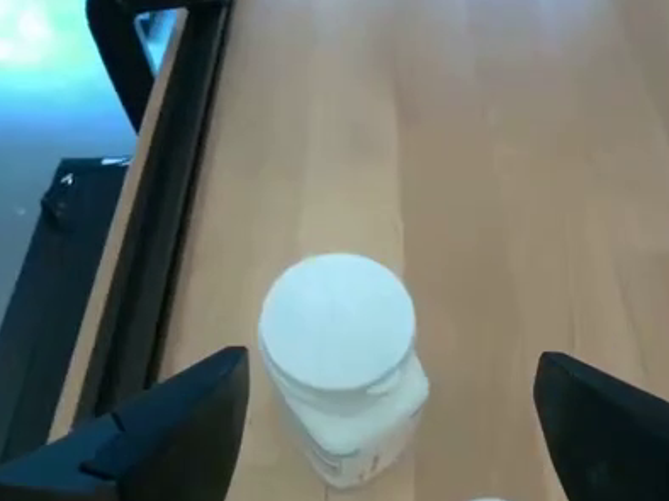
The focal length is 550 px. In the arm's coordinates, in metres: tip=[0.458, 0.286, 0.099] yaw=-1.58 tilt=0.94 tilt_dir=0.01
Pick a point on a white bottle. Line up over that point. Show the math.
White bottle: pixel (340, 364)
Spot straight below the gripper: (387, 457)
Gap right in the picture ≈ -0.012 m
Gap up in the picture ≈ 0.012 m
Picture right, in the arm's axes = (cos(yaw), sin(yaw)) = (cos(-1.58), sin(-1.58)) = (-0.009, -1.000)
Picture up, in the arm's axes = (-sin(yaw), cos(yaw)) = (1.000, -0.009)
Move = gap right · picture right + gap up · picture up = -0.012 · (-0.009, -1.000) + 0.012 · (1.000, -0.009) = (0.012, 0.012) m
Target = tip + move = (0.458, 0.286) + (0.012, 0.012) = (0.470, 0.298) m
Length of the move = √(0.012² + 0.012²) = 0.017 m
Already lined up (within 0.02 m)? 0.017 < 0.02, so yes
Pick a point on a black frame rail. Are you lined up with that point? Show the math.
Black frame rail: pixel (163, 225)
Spot straight below the gripper: (387, 457)
Gap right in the picture ≈ -0.092 m
Gap up in the picture ≈ 0.109 m
Picture right, in the arm's axes = (cos(yaw), sin(yaw)) = (cos(-1.58), sin(-1.58)) = (-0.009, -1.000)
Picture up, in the arm's axes = (-sin(yaw), cos(yaw)) = (1.000, -0.009)
Move = gap right · picture right + gap up · picture up = -0.092 · (-0.009, -1.000) + 0.109 · (1.000, -0.009) = (0.110, 0.091) m
Target = tip + move = (0.458, 0.286) + (0.110, 0.091) = (0.568, 0.377) m
Length of the move = √(0.110² + 0.091²) = 0.143 m
Lined up (within 0.02 m)? 0.143 ≥ 0.02, so no
